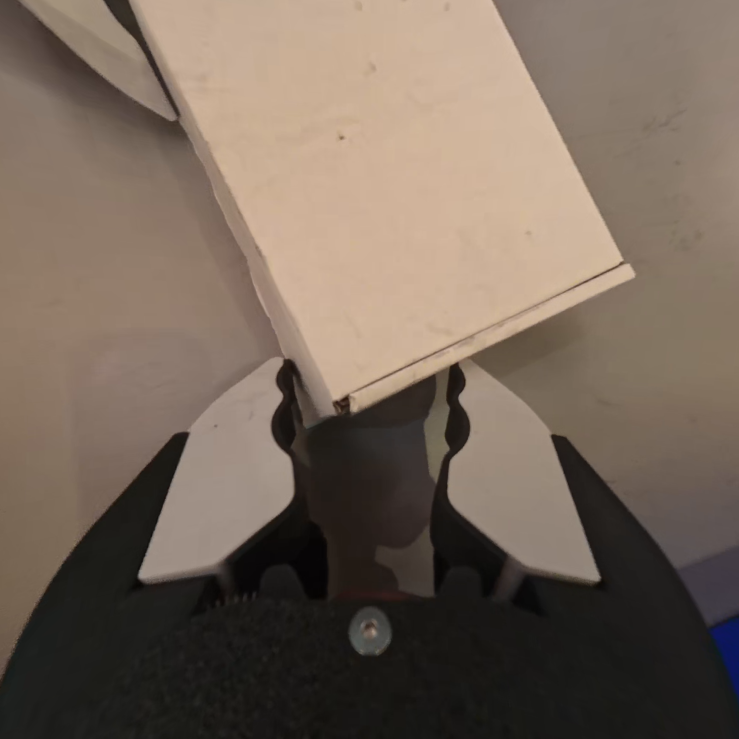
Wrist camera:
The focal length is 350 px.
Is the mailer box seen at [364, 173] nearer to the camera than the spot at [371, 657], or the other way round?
the spot at [371, 657]

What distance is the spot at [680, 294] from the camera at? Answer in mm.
about 178 millimetres

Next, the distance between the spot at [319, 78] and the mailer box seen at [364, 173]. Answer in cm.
about 3 centimetres

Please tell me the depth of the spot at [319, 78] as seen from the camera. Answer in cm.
about 11 centimetres

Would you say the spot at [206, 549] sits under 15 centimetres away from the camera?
yes

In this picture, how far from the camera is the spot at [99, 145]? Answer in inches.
about 6 inches

